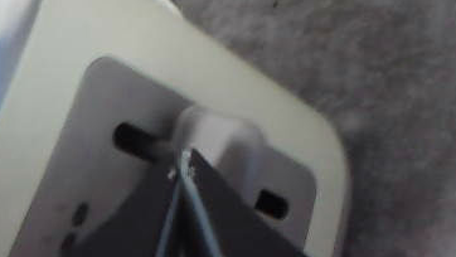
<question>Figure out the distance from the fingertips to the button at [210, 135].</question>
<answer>Approximately 3.1 centimetres</answer>
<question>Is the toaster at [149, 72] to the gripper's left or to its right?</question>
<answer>Left</answer>
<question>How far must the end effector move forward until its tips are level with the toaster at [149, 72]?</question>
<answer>Approximately 4.4 centimetres</answer>
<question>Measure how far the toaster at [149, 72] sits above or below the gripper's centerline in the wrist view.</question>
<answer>Up by 1.0 centimetres</answer>
